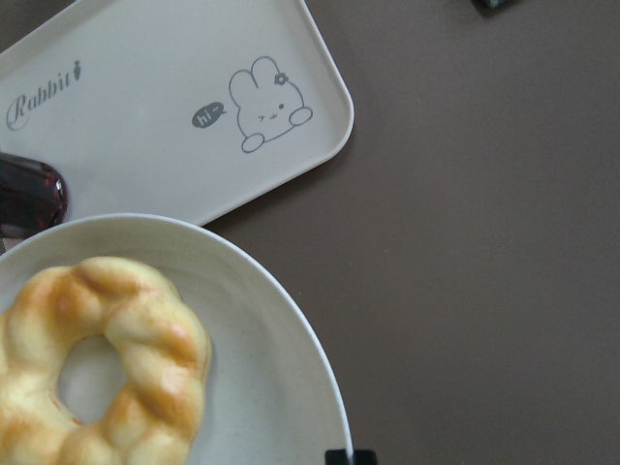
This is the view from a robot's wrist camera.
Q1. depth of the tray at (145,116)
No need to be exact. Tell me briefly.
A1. Maybe 37cm.

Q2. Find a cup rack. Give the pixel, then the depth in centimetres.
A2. This image doesn't seem to have a cup rack in it.

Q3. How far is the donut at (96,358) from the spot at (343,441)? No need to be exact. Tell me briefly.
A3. It's about 12cm.

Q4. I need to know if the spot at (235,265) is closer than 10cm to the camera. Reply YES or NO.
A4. NO.

